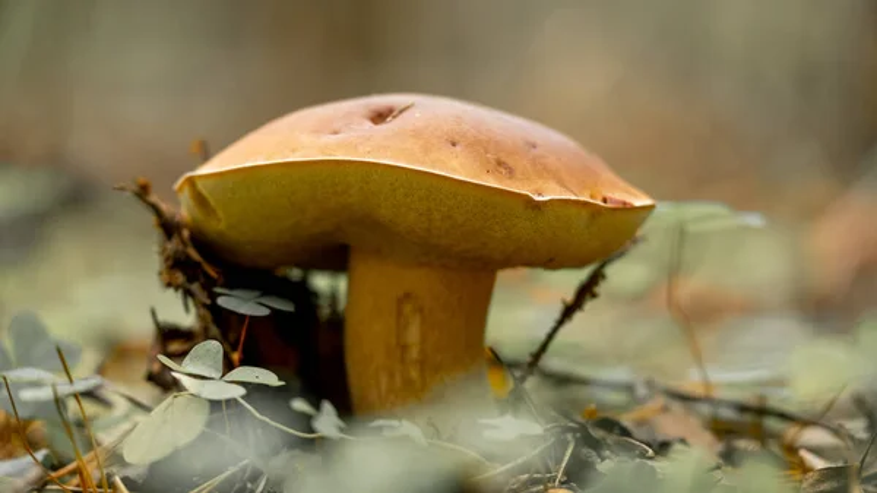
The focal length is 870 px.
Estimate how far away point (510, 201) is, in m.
0.175
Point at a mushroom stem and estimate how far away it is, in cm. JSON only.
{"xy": [414, 332], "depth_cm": 21.4}
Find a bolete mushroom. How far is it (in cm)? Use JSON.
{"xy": [408, 221], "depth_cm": 18.4}
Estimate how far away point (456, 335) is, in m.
0.216
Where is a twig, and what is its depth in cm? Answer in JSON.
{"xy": [684, 398], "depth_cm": 25.3}
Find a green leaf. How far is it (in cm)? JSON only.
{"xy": [167, 429], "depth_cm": 16.3}
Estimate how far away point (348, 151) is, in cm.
17.3
